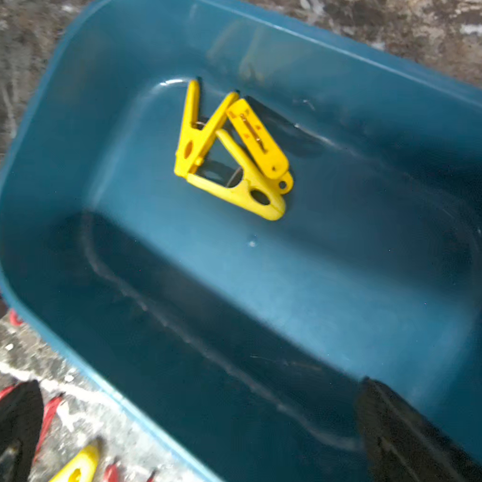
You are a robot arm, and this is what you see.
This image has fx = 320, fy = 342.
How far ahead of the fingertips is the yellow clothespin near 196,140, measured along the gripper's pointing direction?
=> 0.125 meters
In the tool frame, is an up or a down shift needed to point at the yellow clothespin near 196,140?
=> up
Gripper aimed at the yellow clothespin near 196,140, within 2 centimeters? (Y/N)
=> N
